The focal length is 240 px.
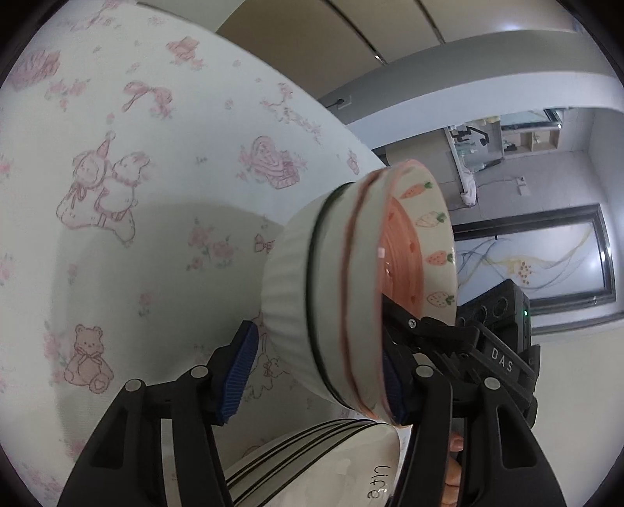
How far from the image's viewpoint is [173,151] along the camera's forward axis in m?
0.099

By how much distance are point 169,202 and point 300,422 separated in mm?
163

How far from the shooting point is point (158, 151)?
0.092 meters

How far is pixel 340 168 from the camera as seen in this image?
0.712 feet

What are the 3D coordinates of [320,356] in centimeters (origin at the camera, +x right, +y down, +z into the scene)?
(0.3, 3.6, 8.7)

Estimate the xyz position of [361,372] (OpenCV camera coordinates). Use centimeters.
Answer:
(1.7, 3.8, 7.6)

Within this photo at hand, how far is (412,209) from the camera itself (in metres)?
0.132

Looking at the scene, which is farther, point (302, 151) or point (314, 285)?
point (302, 151)

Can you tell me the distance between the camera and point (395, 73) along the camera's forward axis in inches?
35.54

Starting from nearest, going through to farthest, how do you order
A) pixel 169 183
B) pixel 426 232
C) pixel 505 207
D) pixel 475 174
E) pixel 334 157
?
pixel 169 183
pixel 426 232
pixel 334 157
pixel 505 207
pixel 475 174

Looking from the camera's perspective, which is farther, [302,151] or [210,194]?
[302,151]

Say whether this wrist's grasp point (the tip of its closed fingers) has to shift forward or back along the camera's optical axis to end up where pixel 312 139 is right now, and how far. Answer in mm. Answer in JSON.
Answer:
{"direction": "forward", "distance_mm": 60}

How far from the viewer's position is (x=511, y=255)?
4.635 ft

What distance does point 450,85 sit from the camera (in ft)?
2.266

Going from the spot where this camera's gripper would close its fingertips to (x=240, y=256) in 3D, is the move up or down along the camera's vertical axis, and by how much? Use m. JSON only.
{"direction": "up", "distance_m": 0.038}

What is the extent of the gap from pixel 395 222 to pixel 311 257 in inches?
2.83

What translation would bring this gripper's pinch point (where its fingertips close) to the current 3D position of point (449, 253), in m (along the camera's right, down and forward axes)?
(0.089, -0.041, 0.006)

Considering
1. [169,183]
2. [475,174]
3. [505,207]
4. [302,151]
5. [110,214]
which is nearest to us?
[110,214]

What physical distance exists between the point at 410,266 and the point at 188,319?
0.436 ft

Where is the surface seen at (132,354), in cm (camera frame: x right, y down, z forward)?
(-7.7, 3.9, 7.5)

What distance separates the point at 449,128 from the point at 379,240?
1.433m

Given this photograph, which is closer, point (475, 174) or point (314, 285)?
point (314, 285)

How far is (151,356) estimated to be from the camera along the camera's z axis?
0.082m

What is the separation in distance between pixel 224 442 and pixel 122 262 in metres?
0.108

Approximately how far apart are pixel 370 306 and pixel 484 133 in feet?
5.921

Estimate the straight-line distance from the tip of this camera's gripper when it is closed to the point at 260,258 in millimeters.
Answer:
48

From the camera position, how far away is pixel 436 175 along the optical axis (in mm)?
1304
